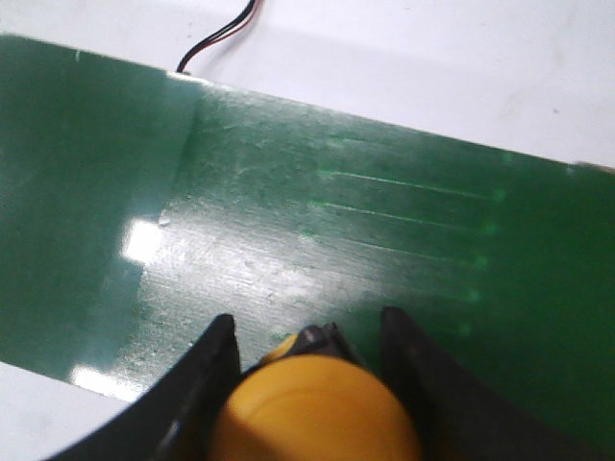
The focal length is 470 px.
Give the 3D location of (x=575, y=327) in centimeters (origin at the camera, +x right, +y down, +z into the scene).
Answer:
(10.6, 4.2, 18.8)

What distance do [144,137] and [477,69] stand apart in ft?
0.64

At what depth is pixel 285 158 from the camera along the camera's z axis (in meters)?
0.21

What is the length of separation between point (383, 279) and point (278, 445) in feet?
0.41

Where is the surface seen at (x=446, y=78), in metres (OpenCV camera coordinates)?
(0.085, -0.084, 0.284)

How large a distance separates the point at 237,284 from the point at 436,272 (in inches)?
3.32

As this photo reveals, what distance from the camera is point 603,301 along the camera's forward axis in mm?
188

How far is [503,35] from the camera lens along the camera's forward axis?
0.28m

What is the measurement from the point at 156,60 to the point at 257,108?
126 mm

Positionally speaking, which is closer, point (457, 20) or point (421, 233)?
point (421, 233)

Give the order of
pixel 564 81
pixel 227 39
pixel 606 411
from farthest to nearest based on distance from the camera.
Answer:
pixel 227 39 → pixel 564 81 → pixel 606 411

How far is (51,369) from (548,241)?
8.54 inches

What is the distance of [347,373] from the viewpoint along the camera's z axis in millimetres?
91

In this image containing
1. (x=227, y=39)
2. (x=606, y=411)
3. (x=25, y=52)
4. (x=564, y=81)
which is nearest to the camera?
(x=606, y=411)

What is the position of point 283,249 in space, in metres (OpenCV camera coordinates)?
(-0.009, 0.013, 0.205)

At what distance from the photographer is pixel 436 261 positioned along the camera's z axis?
0.20 metres

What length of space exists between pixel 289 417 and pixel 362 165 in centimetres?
13.9

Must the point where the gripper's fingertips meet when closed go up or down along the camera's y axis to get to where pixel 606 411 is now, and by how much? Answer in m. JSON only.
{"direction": "down", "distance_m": 0.041}

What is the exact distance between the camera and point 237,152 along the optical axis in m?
0.21

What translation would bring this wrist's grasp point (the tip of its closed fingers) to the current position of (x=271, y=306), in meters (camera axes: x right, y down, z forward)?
(-0.017, 0.005, 0.085)

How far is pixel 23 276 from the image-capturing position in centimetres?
21.6

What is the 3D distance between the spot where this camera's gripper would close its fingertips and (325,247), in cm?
8.9

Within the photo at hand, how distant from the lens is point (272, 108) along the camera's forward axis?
0.22m

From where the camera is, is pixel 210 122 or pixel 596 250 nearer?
pixel 596 250

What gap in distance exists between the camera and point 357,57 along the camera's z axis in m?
0.29

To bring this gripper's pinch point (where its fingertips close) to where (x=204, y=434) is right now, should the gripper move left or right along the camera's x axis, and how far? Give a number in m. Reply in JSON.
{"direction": "left", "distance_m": 0.020}

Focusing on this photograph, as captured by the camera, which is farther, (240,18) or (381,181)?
(240,18)
